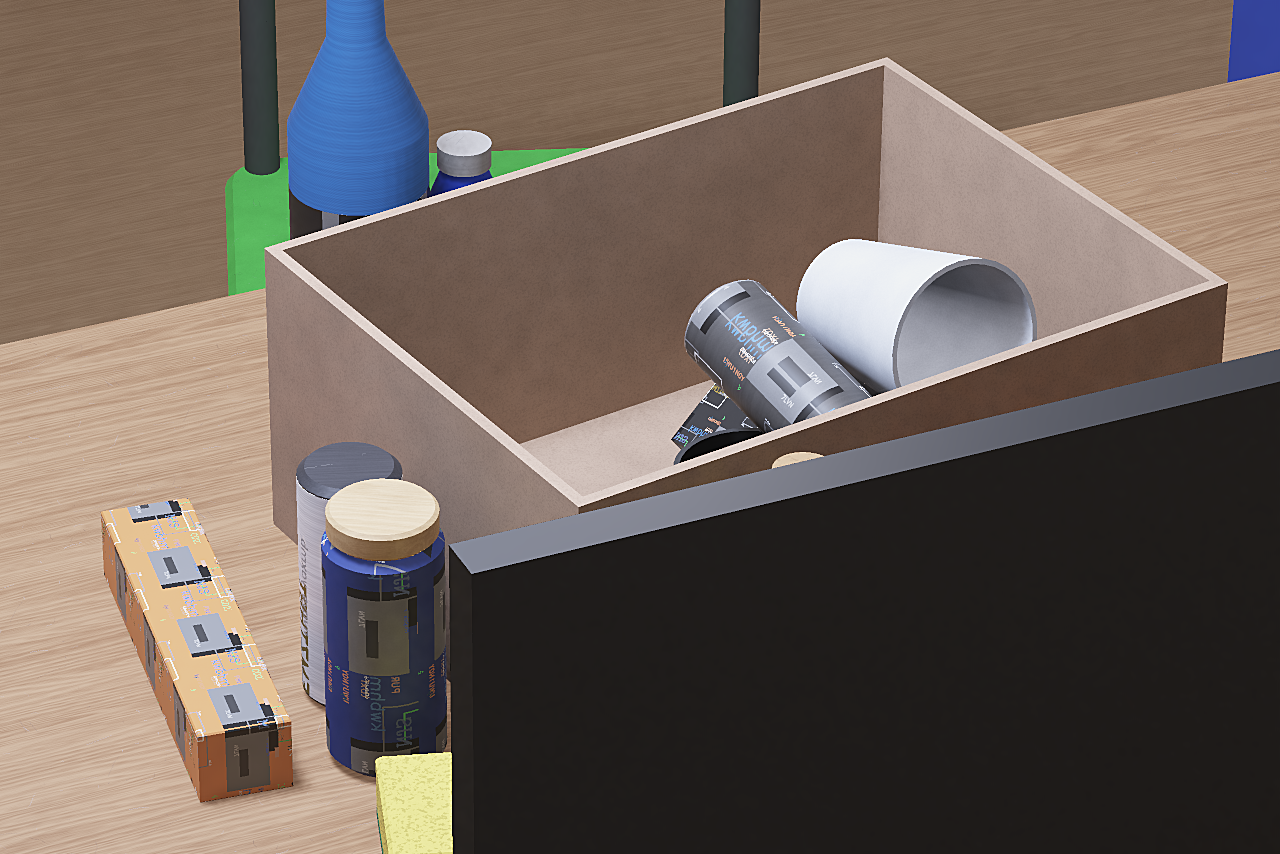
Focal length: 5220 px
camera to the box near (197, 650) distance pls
Depth: 2.63 metres.
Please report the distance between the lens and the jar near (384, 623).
Depth: 2.55 metres.
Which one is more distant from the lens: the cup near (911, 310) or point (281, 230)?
Point (281, 230), it's more distant.
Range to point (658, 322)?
I'd estimate 2.89 metres.
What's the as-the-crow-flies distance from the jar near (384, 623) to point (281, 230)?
They're about 1.53 metres apart.
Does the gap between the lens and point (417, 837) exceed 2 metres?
Yes.
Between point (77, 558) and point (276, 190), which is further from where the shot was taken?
I think point (276, 190).
